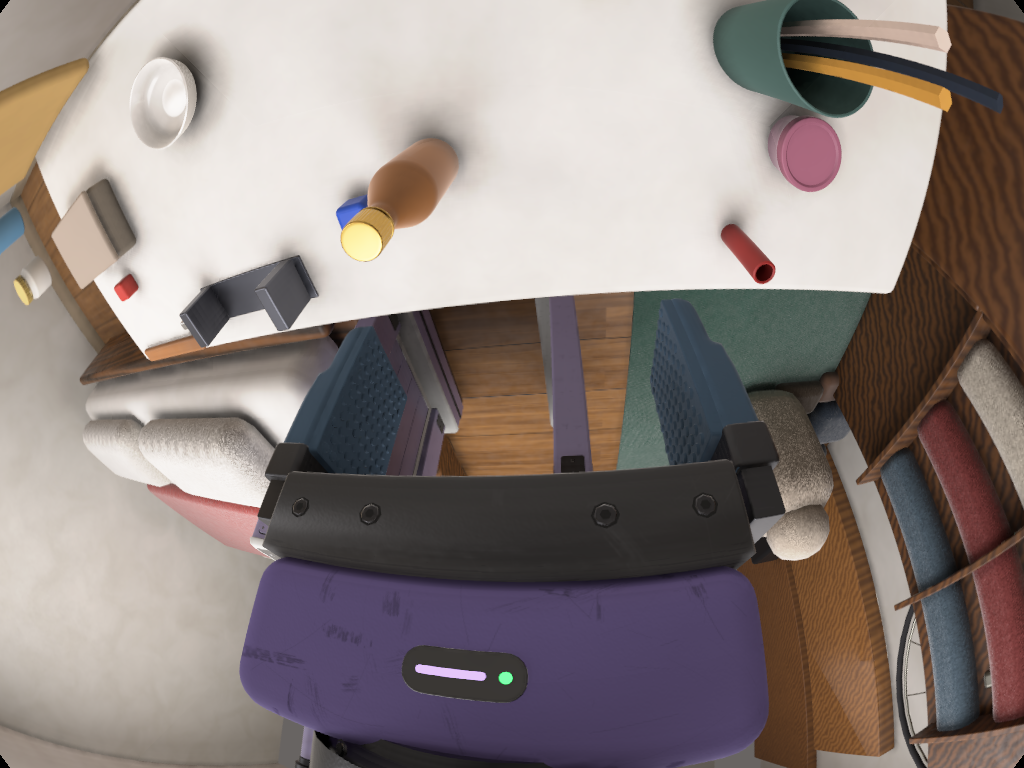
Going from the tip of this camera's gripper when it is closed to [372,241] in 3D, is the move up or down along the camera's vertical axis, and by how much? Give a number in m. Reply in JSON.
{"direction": "up", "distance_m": 0.066}

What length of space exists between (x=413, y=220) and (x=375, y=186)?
3.5cm

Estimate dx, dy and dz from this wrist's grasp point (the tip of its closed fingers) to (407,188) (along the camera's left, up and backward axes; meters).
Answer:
(0.069, 0.114, -0.084)

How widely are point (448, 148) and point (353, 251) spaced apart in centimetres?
15.9

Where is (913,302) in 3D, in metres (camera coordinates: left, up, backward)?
(-1.441, 0.292, -0.795)

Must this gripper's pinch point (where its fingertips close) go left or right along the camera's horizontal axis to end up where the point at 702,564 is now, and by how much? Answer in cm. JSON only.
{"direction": "right", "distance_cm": 2.8}

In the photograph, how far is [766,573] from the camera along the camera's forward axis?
2360 mm

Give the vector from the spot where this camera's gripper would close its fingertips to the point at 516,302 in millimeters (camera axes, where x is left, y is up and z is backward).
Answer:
(-13, 265, -1138)

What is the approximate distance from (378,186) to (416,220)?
0.04 meters

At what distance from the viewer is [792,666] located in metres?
1.66

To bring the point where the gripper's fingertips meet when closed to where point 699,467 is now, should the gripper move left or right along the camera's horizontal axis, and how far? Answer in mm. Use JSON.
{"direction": "right", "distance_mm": 32}

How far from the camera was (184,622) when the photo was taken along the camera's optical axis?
1764 mm

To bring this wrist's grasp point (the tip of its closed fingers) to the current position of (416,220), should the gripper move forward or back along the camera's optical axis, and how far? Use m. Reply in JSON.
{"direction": "forward", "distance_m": 0.107}

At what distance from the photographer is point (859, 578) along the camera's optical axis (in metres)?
1.24

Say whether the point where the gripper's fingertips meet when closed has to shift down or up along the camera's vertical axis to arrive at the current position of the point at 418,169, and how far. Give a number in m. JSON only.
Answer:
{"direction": "up", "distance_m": 0.133}

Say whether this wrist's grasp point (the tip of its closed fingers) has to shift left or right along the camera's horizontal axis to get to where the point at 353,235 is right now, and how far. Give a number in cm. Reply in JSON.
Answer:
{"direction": "left", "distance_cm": 8.8}

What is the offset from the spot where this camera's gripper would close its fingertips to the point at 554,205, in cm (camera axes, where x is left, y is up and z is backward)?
(-3.8, 15.7, -19.8)

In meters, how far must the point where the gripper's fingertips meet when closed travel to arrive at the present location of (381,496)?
0.07

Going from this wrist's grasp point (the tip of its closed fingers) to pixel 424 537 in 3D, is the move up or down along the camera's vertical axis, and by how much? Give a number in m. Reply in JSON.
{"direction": "down", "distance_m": 0.037}

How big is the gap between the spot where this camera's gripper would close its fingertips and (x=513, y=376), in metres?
1.40
